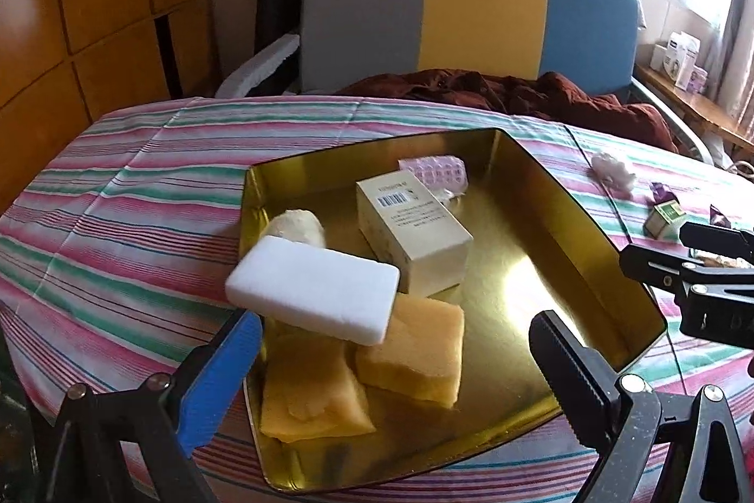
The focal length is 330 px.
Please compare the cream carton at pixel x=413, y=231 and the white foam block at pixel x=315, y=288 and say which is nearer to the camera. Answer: white foam block
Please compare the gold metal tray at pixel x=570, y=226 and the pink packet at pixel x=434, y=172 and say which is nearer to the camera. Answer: gold metal tray
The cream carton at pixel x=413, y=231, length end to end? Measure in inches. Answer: 4.4
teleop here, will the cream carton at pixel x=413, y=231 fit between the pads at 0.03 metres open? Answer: No.
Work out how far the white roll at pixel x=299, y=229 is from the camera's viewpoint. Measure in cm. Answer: 25.0
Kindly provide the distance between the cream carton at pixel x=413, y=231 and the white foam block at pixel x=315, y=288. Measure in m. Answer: 0.083
